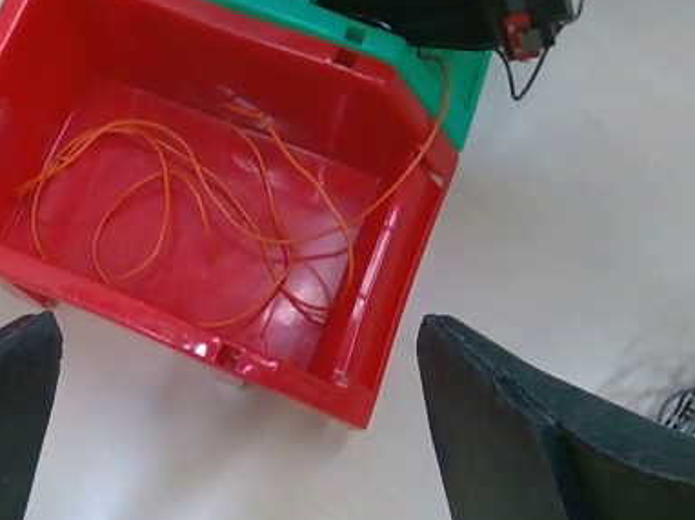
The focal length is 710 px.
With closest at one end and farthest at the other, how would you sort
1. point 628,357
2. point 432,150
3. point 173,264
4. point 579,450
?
point 579,450 → point 432,150 → point 173,264 → point 628,357

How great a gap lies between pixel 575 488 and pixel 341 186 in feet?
0.804

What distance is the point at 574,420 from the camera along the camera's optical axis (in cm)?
9.2

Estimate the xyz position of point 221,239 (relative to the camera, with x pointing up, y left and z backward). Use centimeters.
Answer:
(0.9, 5.5, -30.7)

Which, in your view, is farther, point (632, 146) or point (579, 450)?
point (632, 146)

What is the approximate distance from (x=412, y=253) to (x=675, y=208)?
0.139 meters

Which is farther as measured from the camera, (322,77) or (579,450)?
(322,77)

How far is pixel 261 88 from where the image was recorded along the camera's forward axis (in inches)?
10.99

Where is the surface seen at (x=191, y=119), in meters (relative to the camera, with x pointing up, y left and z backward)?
(0.064, 0.070, -0.315)

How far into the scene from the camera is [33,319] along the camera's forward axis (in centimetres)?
13.4

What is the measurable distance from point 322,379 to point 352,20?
13.0cm

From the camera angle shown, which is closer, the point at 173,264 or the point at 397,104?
the point at 397,104

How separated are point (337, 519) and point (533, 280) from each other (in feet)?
0.436

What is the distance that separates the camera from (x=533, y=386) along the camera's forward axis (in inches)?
4.16

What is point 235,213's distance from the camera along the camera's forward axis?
0.311 meters

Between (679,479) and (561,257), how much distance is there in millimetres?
269

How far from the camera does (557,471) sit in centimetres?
8.7

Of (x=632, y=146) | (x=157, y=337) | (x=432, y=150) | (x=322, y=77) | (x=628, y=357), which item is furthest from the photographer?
(x=632, y=146)

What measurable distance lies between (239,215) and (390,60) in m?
0.100

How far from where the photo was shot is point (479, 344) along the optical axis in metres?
0.125

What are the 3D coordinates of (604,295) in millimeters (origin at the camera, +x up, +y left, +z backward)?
(-15, -112, -327)

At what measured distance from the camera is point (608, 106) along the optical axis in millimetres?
350

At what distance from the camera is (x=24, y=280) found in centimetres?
21.7
